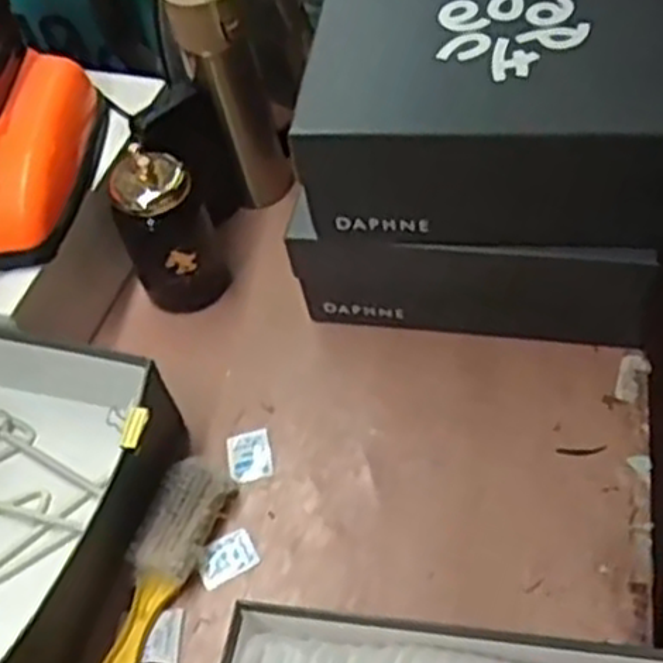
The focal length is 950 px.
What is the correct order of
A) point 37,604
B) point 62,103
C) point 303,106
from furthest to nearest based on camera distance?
point 62,103
point 37,604
point 303,106

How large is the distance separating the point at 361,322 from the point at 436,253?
12.5cm

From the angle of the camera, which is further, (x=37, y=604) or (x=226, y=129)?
(x=226, y=129)

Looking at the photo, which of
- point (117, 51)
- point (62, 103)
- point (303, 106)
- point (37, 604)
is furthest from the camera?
point (117, 51)

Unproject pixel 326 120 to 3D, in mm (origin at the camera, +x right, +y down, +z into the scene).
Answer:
(-3, -146, 665)

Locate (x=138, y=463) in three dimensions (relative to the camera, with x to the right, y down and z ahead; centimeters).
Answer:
(-15.6, 10.8, 79.2)

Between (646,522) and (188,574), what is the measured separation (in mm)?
348

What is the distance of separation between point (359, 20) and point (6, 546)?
0.490 metres

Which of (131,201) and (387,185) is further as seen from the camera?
(131,201)

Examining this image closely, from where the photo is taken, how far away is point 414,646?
23.72 inches

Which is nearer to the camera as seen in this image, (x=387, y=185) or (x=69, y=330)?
(x=387, y=185)

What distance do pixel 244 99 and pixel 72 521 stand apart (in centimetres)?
40.4

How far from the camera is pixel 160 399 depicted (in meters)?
0.818

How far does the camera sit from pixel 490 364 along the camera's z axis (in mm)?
810

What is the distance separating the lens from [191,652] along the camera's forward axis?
705 mm

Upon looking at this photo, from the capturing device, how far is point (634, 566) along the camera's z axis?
68.7 cm

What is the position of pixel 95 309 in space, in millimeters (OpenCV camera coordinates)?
(-208, -19, 864)

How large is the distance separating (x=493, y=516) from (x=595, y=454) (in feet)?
0.323

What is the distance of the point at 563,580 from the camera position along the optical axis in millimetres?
693

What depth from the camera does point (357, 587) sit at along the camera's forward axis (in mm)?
715

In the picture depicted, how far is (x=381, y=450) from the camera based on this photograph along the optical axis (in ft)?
2.586

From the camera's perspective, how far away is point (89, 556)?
0.762 meters

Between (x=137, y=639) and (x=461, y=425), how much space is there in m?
0.301
